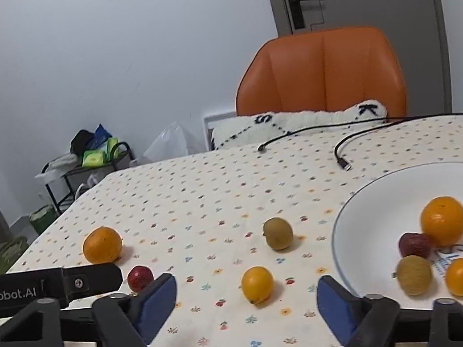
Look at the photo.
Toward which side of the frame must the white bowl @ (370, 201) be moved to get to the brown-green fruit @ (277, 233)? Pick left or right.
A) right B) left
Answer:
B)
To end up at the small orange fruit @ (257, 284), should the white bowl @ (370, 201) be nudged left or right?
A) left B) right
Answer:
A)
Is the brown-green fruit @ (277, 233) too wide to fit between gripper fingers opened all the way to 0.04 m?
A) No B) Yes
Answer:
A)
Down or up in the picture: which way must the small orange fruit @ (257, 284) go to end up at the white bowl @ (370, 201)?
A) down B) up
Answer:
B)
